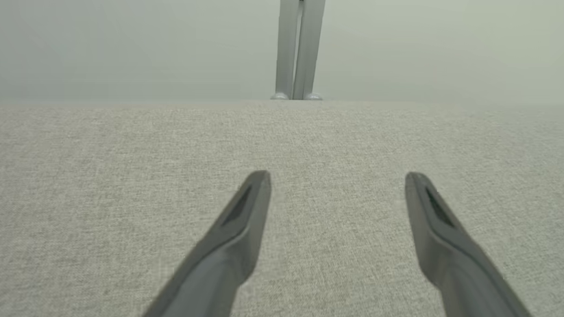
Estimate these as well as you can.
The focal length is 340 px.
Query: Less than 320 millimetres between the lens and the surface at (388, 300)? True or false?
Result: true
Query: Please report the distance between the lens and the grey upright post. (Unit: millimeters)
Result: 589 millimetres
